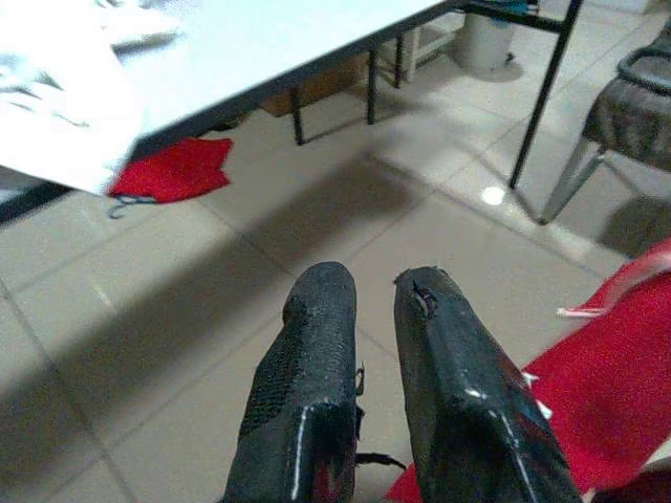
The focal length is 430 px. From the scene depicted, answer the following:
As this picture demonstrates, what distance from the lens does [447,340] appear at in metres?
0.066

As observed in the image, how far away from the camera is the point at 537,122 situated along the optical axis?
1078mm

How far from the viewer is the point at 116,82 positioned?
32.9 centimetres

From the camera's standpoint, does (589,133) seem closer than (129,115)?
No

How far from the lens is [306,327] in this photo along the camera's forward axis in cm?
7.2

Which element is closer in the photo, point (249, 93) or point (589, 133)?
point (249, 93)

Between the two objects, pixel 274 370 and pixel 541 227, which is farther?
pixel 541 227

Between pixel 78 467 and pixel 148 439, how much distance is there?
13.1 centimetres

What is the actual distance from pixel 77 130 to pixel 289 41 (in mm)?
213

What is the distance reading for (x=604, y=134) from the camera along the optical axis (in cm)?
93.6

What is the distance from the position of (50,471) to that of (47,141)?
798 millimetres

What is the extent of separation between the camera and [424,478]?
0.219 feet

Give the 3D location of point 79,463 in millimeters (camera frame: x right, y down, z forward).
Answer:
(-487, 388, 797)

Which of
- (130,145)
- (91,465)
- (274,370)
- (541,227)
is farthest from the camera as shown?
(541,227)

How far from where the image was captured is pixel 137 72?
0.349m

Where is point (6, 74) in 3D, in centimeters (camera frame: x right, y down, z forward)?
(-22.4, -12.6, 28.4)

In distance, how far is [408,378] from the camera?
0.078 meters

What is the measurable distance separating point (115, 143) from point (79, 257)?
97.7 cm

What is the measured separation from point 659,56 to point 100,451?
4.633 ft

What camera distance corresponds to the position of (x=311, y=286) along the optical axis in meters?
0.084

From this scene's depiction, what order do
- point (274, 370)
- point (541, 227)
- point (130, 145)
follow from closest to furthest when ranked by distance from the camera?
point (274, 370), point (130, 145), point (541, 227)

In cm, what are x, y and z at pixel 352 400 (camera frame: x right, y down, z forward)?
(0.2, 2.1, 6.1)

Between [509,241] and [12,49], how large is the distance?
42.35 inches
